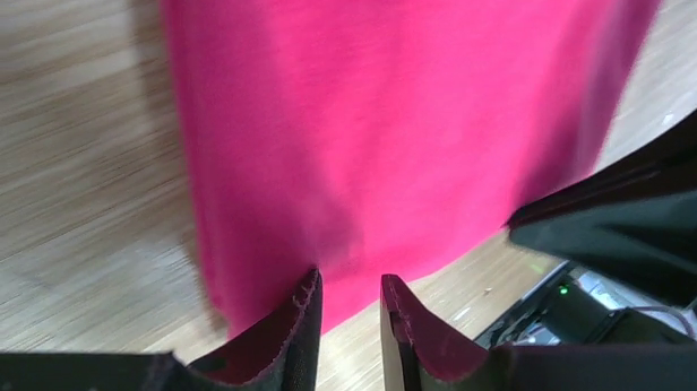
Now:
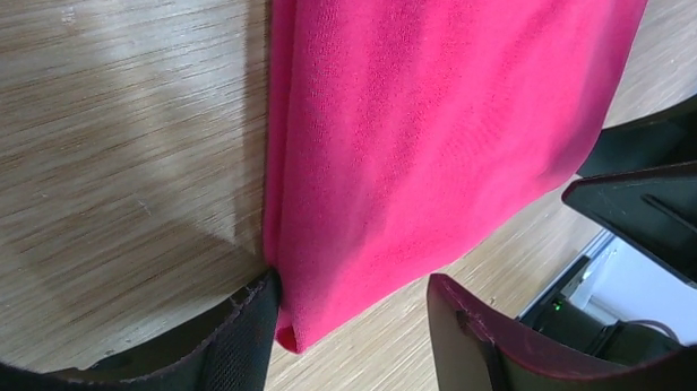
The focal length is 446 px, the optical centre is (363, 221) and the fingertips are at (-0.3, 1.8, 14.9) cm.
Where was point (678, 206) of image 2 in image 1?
[643, 228]
